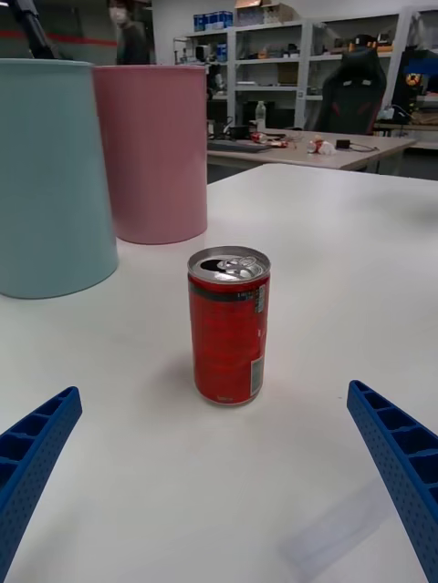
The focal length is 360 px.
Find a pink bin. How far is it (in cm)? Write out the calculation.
Location: (154, 137)
Opposite edges: (149, 66), (154, 243)
Apparent size = √((154 − 149)² + (243 − 66)²) = 177 px
Actual size ≈ 21.7 cm
Depth = focal length × actual size / apparent size = 360 × 21.7 / 177 = 44.1 cm
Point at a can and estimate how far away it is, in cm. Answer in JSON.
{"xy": [228, 298], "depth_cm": 20.9}
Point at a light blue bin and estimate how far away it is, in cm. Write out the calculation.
Location: (55, 215)
Opposite edges: (58, 61), (58, 295)
Apparent size = 295 − 61 = 234 px
Actual size ≈ 22.4 cm
Depth = focal length × actual size / apparent size = 360 × 22.4 / 234 = 34.5 cm
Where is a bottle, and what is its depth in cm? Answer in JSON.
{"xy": [260, 112], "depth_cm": 237.8}
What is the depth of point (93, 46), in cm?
679.8
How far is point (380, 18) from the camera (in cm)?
545.0
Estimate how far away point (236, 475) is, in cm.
21.0
